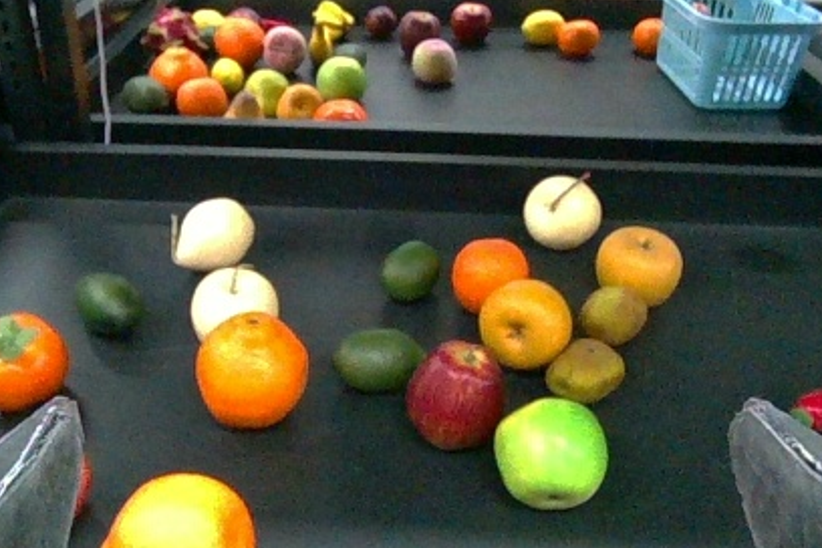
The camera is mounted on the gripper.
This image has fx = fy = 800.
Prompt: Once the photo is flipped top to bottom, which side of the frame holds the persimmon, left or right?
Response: left

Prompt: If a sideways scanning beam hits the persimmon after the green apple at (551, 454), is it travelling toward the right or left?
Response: left

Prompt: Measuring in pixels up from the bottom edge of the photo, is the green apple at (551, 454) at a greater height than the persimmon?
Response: no

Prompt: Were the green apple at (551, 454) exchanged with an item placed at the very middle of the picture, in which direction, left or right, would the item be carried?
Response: right

